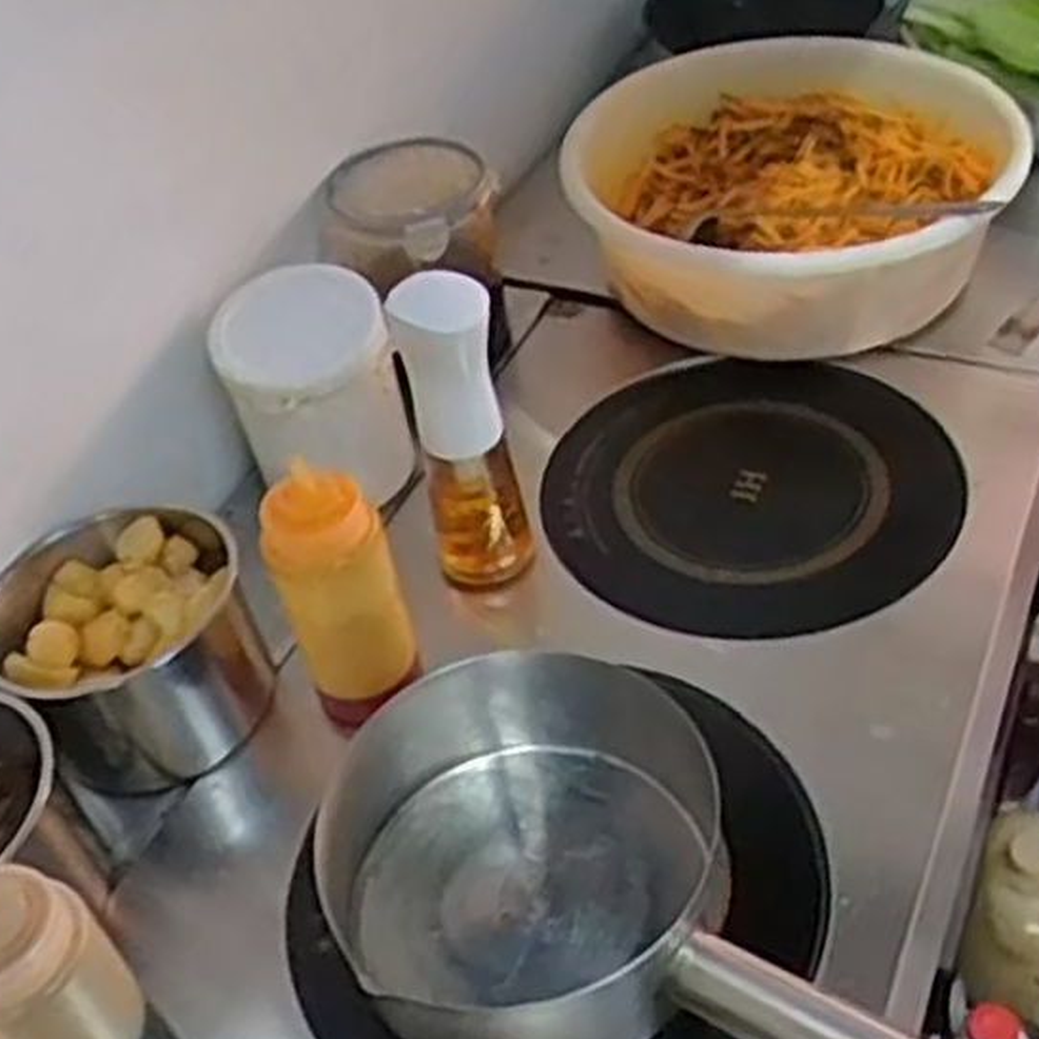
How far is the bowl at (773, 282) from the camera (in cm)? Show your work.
Opposite edges: (557, 168), (1031, 168)
Real size ≈ 41.6 cm
Apparent size = 1031 - 557 = 474 px
Focal length ≈ 1280 px
Distance = focal length · real size / apparent size = 1280 · 41.6 / 474 = 112.3 cm
